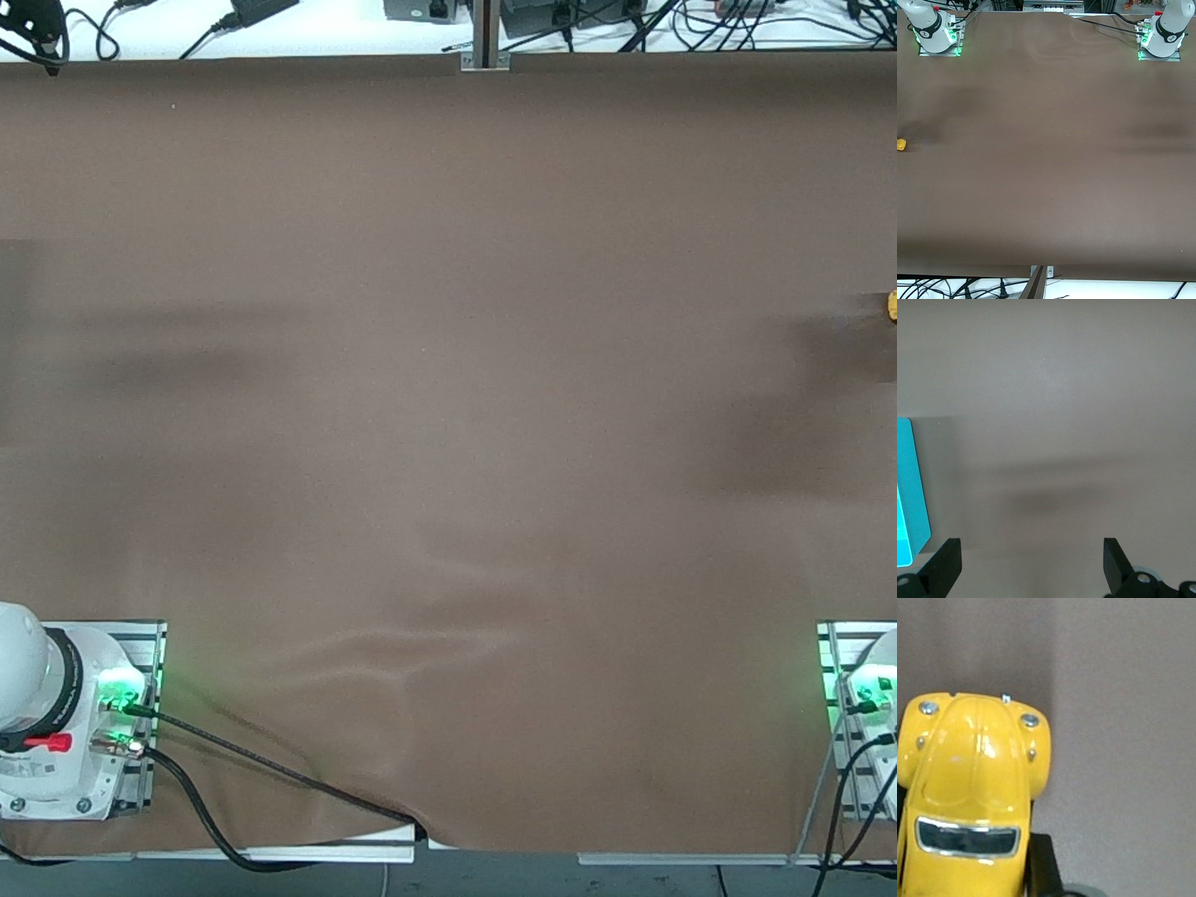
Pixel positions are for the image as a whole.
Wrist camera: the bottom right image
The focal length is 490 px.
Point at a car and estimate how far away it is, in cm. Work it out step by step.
Pixel: (963, 848)
Edge pixels: (897, 835), (1026, 847)
Apparent span = sqrt((1026 - 897)^2 + (847 - 835)^2) = 130 px
Actual span: about 3.7 cm
Depth = focal length * actual span / apparent span = 490 * 3.7 / 130 = 13.9 cm
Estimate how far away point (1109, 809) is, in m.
0.170
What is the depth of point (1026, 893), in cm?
15.1
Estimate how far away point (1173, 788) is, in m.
0.172
